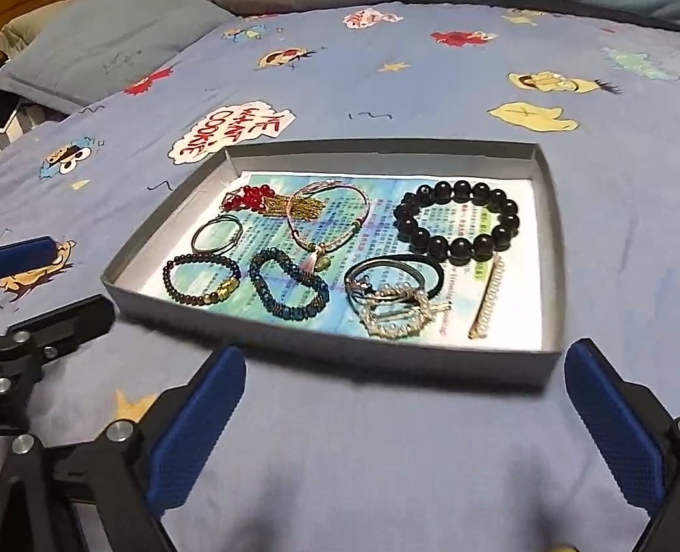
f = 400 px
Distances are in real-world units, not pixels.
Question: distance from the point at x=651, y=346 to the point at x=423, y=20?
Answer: About 0.869 metres.

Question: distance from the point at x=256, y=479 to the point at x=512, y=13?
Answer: About 1.082 metres.

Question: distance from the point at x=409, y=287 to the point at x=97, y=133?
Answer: About 0.609 metres.

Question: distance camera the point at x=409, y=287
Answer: About 0.242 metres.

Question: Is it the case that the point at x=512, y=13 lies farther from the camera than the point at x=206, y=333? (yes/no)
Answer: Yes.

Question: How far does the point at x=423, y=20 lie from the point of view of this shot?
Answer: About 0.767 metres.

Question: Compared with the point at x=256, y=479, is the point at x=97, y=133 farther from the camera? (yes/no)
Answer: Yes.

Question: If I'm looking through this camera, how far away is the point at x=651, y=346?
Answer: About 0.168 metres.

